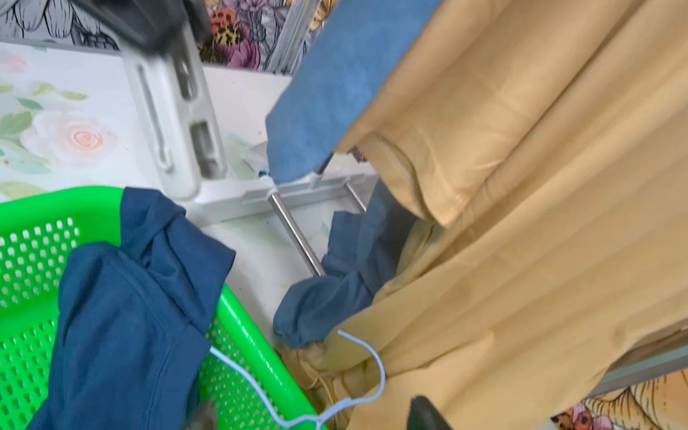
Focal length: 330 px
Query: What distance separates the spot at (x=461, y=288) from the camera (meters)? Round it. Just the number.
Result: 0.26
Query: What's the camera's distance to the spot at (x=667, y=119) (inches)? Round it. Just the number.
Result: 7
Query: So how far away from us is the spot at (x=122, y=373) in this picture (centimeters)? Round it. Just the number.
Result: 21
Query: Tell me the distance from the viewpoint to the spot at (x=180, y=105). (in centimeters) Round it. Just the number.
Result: 9
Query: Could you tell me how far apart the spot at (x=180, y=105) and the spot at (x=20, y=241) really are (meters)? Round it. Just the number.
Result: 0.24
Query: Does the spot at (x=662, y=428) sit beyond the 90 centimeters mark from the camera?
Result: no
